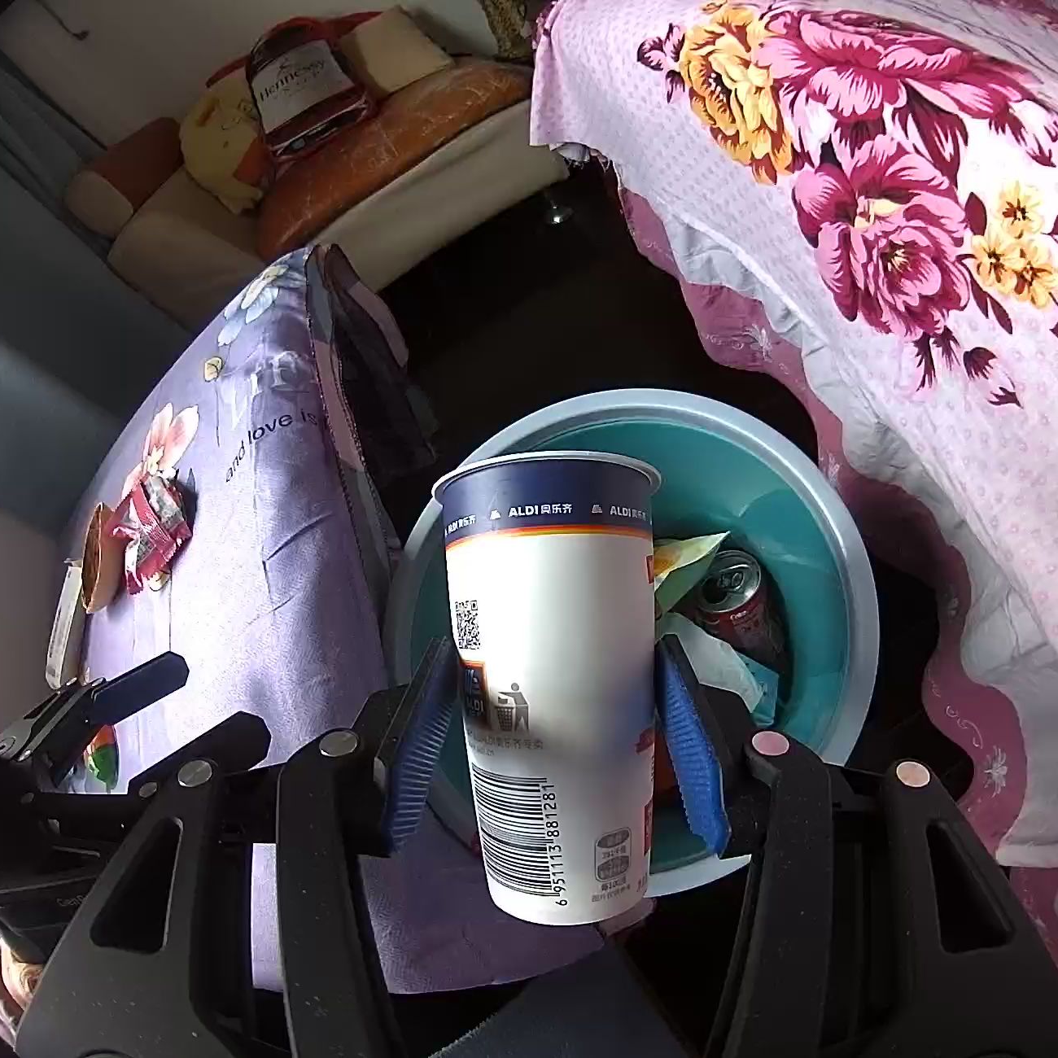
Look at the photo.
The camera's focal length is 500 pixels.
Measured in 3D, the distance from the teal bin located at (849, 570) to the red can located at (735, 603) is 0.157 m.
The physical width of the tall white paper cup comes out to 0.043 m.
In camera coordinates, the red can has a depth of 0.324 m.
